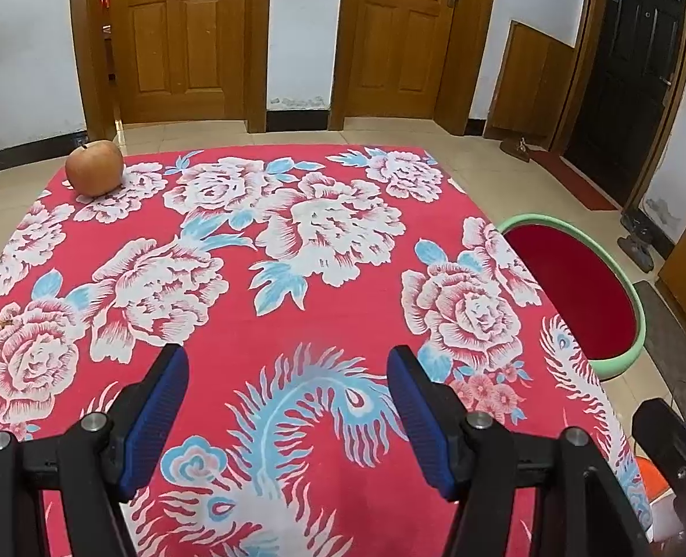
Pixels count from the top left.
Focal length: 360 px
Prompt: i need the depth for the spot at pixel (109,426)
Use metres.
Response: I'd estimate 0.065 meters.

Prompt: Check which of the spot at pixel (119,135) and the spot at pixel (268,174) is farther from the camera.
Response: The more distant is the spot at pixel (119,135).

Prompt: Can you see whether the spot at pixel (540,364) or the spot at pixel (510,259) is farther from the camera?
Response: the spot at pixel (510,259)

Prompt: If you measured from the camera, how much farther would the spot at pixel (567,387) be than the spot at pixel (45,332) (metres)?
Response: by 0.043 meters

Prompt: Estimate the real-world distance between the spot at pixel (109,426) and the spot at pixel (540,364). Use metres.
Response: Looks like 0.295 meters.

